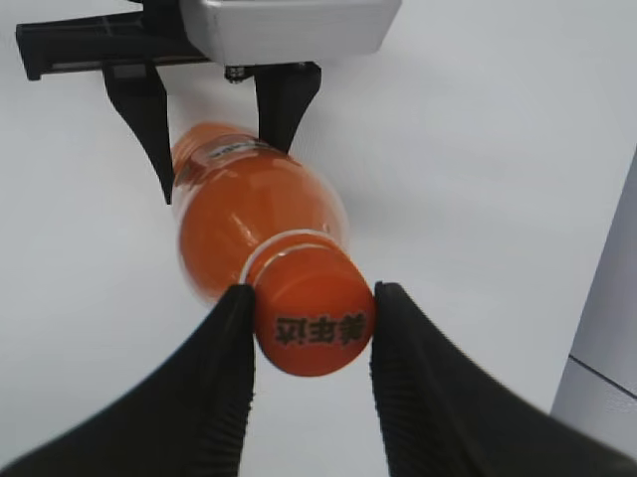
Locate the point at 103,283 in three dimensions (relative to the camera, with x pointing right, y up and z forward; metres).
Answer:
(-0.154, -0.045, 0.348)

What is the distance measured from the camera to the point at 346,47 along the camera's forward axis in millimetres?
178

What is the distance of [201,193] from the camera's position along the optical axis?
170 millimetres

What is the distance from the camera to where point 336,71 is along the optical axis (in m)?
0.367

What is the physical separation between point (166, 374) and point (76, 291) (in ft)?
0.990

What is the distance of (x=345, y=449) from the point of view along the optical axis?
43.5 cm

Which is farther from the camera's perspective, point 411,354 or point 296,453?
point 296,453

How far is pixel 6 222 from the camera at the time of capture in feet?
1.059

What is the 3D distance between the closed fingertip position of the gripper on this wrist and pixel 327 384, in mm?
317

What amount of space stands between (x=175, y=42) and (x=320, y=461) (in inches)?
14.27

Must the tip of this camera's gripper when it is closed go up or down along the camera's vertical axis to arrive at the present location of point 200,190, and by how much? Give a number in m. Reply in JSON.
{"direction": "up", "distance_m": 0.036}

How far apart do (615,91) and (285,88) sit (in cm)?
34.2

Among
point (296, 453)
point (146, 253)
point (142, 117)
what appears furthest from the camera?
point (296, 453)

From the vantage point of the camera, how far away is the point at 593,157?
451 millimetres

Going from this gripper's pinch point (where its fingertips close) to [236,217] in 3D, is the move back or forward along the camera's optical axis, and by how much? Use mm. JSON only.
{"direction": "forward", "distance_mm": 31}

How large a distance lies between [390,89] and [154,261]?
221mm

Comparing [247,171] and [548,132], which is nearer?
[247,171]

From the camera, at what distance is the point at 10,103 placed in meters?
0.310

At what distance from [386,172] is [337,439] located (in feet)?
0.778

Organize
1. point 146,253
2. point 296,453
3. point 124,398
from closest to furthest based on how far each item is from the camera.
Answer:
point 124,398
point 146,253
point 296,453

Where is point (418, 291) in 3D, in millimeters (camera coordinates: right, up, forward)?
(85, -62, 426)

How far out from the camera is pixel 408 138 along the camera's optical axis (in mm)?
395

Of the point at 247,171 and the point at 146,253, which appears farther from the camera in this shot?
the point at 146,253

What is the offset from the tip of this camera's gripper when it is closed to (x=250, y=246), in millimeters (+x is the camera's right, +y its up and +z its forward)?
(-19, 18, 21)

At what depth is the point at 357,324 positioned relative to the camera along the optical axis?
11.3 centimetres

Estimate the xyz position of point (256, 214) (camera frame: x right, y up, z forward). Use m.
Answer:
(-0.020, 0.002, 0.151)

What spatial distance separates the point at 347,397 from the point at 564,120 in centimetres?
30.9
